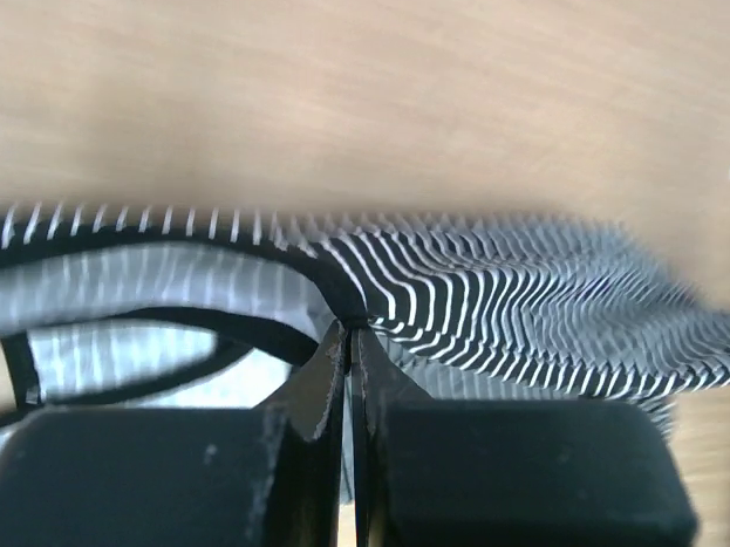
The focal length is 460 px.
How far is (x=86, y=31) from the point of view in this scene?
234mm

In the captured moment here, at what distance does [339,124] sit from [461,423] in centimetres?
27.1

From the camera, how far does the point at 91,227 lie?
23.8 centimetres

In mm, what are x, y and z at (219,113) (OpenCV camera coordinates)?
(-82, -91, 259)

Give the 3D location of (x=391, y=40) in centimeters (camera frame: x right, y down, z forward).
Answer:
(1.7, -14.9, 29.2)

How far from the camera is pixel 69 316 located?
23.7cm

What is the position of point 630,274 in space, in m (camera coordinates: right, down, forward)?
(0.211, 0.001, 0.363)

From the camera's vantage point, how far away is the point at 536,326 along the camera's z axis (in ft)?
1.05

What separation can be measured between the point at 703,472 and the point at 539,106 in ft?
1.22

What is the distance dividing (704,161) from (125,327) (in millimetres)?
470

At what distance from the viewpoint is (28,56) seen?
0.23 m

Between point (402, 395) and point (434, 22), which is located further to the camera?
point (434, 22)

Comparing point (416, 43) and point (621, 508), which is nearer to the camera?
point (621, 508)

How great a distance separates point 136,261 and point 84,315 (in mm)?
38

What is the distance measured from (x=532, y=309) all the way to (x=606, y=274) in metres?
0.08

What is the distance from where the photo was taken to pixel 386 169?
11.64 inches

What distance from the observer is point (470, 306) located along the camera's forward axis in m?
0.30

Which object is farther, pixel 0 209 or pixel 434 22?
pixel 434 22

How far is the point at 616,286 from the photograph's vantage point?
0.36 m

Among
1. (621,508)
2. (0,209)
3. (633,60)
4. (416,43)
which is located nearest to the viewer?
(621,508)

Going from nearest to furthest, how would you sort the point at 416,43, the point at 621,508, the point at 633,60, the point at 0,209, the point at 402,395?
the point at 621,508 → the point at 402,395 → the point at 0,209 → the point at 416,43 → the point at 633,60

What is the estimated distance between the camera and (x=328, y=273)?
0.26 metres

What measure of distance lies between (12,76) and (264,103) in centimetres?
12.3
